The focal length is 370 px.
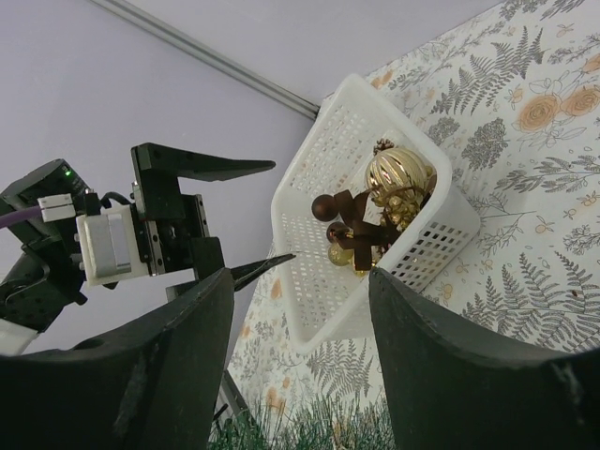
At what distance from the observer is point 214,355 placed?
11.6 cm

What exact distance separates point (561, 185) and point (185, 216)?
1.107 ft

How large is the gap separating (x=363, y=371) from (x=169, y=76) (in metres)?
0.77

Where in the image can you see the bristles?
(309, 427)

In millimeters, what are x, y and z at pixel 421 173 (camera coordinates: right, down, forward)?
(139, -65, 432)

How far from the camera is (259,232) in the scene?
38.23 inches

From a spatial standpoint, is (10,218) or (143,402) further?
(10,218)

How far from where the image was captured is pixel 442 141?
0.48 m

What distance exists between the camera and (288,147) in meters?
0.98

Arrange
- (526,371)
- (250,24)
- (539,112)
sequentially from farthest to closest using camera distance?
(250,24) → (539,112) → (526,371)

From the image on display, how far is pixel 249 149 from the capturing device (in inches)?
37.14

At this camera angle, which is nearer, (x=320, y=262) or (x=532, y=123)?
(x=532, y=123)

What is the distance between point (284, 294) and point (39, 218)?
28.1 centimetres

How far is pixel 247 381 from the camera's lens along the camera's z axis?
74.8 cm

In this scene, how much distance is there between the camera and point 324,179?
643 mm

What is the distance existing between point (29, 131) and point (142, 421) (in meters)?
0.90

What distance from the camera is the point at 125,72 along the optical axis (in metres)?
0.81

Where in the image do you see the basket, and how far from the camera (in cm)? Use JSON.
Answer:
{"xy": [328, 170], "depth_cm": 63.4}

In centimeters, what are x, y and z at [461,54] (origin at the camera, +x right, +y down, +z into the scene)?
(22.0, -24.3, 50.7)
